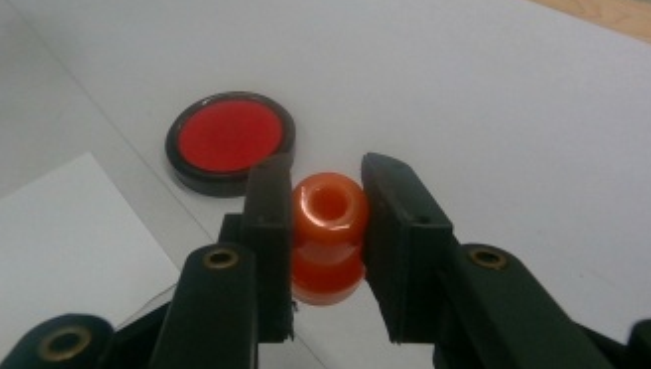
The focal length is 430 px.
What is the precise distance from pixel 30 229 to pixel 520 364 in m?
0.224

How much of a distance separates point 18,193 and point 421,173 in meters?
0.211

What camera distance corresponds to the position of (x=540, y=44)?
0.978ft

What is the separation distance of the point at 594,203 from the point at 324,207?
17.3 centimetres

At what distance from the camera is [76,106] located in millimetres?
260

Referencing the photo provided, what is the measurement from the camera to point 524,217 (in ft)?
0.682

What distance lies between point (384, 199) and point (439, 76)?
0.214 metres

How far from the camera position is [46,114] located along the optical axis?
0.255 metres

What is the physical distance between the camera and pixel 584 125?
9.73 inches

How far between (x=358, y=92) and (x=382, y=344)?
15.3 cm

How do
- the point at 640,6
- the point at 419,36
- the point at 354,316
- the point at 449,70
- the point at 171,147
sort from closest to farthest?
the point at 354,316, the point at 171,147, the point at 449,70, the point at 419,36, the point at 640,6

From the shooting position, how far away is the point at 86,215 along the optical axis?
20.7cm

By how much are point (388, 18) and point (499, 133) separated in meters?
0.134

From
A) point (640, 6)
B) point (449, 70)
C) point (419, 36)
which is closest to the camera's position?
point (449, 70)

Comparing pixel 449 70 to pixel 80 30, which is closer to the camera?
pixel 449 70

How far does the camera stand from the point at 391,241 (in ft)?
0.261

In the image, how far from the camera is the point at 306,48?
29.8 centimetres

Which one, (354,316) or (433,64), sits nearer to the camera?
(354,316)

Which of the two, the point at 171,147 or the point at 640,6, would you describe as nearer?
the point at 171,147

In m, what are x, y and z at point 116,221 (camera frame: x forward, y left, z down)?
(0.205, 0.103, 0.018)

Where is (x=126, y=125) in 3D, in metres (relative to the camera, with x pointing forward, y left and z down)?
(0.248, 0.120, -0.035)

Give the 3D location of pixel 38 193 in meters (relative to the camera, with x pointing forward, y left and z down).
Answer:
(0.215, 0.151, 0.005)

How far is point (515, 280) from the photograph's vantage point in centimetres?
6.7
